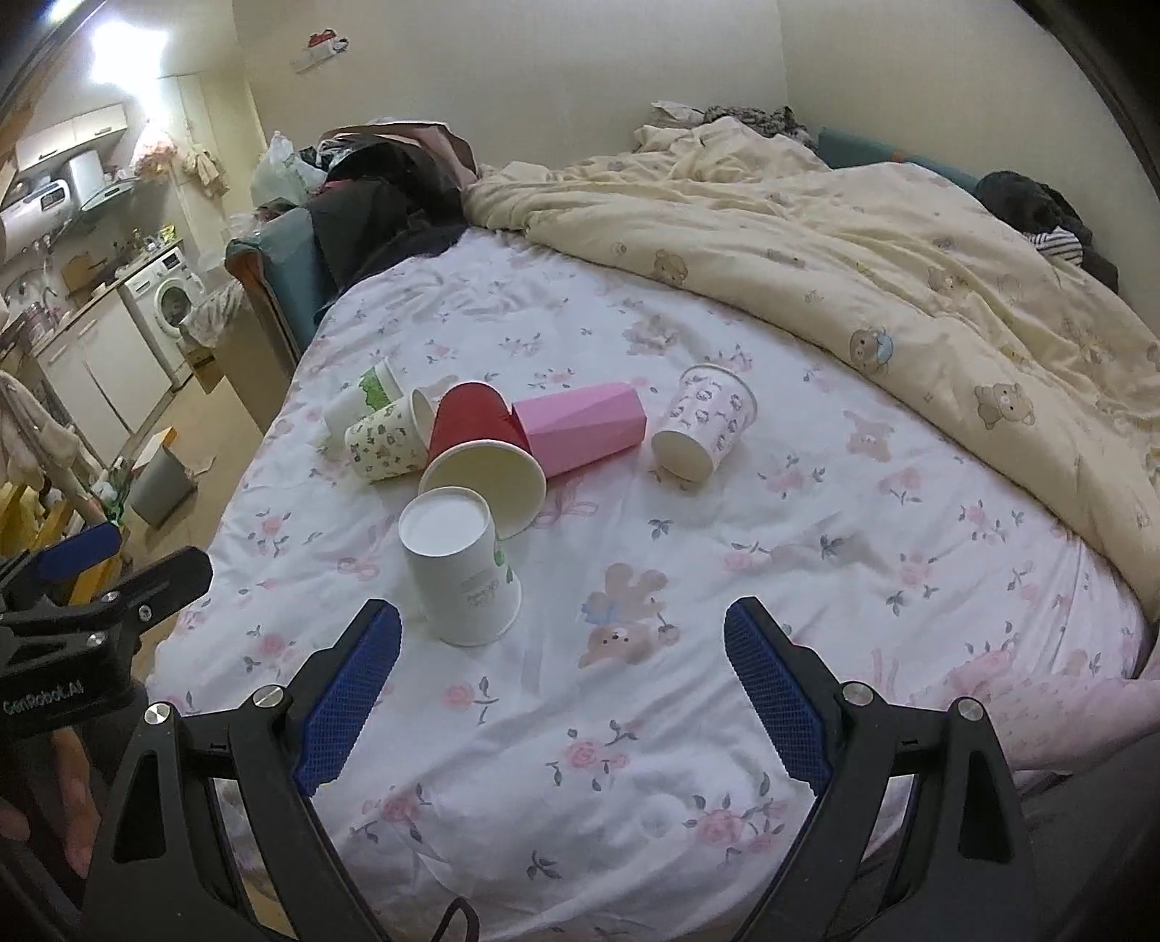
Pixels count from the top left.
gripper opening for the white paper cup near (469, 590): 5.2 centimetres
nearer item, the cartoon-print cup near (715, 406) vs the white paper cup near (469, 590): the white paper cup
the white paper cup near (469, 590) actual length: 9.8 centimetres
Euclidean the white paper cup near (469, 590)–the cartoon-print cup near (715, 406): 21.0 centimetres
